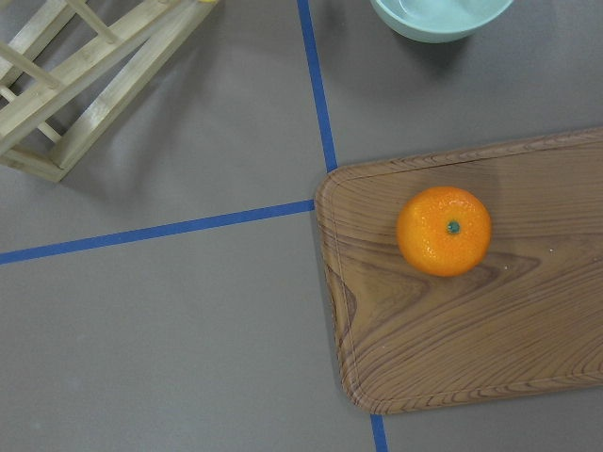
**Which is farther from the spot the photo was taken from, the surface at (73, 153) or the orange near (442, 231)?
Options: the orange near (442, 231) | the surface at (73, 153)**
the surface at (73, 153)

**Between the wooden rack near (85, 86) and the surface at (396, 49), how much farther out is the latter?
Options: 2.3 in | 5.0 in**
2.3 in

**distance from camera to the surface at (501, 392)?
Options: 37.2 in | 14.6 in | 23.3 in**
14.6 in

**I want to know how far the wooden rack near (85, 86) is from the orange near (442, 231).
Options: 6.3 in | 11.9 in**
11.9 in

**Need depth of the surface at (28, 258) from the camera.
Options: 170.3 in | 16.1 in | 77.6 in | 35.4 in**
16.1 in

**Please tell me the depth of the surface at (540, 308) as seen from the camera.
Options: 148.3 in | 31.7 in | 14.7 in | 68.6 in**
14.7 in

